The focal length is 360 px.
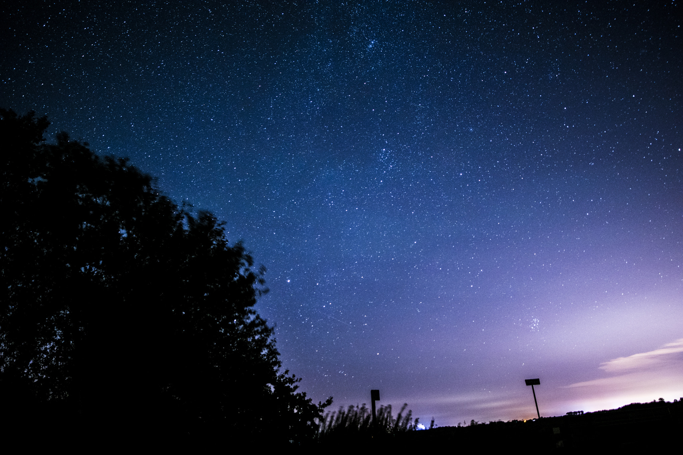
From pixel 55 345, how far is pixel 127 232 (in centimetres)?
370

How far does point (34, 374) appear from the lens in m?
9.91

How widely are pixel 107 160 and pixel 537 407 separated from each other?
24.0 m

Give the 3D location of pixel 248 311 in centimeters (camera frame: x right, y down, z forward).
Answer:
(-361, 328, 1385)

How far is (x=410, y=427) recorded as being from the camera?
13.4 ft

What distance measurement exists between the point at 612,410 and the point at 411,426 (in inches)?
1587

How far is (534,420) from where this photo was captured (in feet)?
82.1

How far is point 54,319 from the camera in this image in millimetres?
10156

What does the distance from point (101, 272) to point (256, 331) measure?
5.96 metres

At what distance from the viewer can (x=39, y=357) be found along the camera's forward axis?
395 inches

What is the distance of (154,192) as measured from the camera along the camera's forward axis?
1261 cm

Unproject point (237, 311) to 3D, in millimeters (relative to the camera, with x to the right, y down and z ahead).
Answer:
(-3830, 3101, 13094)

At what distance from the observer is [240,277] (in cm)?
1316

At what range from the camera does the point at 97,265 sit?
10.8m

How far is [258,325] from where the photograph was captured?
1442 cm

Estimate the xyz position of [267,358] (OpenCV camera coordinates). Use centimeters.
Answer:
(-303, 539, 1466)
